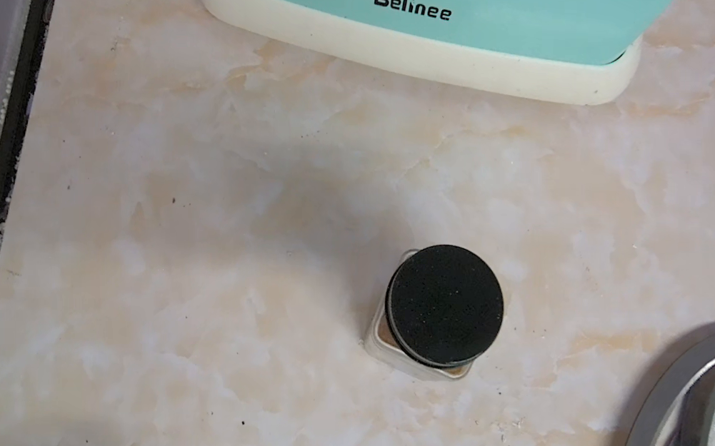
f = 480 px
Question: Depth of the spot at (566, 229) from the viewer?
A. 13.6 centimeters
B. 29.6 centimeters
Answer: B.

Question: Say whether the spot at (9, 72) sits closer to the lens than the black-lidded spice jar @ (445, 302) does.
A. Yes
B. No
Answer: B.

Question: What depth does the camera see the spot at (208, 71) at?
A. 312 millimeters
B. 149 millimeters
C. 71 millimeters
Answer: A.

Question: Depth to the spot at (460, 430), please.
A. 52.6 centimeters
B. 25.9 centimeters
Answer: B.

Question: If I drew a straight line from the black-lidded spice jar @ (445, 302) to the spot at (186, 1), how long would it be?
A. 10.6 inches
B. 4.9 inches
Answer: A.

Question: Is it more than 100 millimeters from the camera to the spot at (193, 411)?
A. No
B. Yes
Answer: B.

